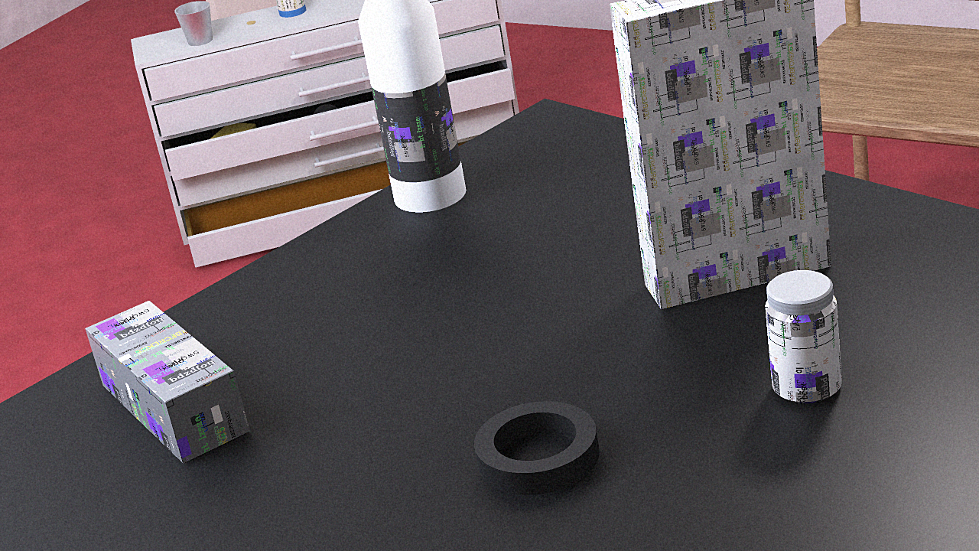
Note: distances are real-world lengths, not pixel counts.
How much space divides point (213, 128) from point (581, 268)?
87.67 inches

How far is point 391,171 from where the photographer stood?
2.059 meters

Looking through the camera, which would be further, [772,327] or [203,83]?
[203,83]

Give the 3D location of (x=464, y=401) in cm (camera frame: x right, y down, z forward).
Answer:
(-2.4, 12.3, 169.1)

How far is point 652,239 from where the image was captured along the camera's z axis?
5.721 feet

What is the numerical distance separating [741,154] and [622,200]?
1.004 feet

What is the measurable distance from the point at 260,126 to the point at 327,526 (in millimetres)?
2531

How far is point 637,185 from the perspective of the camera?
1.752 m

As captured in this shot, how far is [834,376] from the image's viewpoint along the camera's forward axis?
158.9 centimetres

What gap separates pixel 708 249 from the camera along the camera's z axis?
176.4 centimetres

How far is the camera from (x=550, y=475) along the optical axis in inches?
60.37

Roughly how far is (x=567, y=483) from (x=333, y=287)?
0.491 metres

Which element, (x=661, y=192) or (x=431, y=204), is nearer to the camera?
(x=661, y=192)

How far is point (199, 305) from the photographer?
1.945 meters

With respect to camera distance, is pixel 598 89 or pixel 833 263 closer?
pixel 833 263

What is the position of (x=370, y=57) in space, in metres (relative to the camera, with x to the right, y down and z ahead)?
(-0.136, -0.249, 1.984)

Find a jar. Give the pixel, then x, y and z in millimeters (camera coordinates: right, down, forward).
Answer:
(803,337), at (282, 55, 1557)

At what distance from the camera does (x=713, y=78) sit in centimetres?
167.8
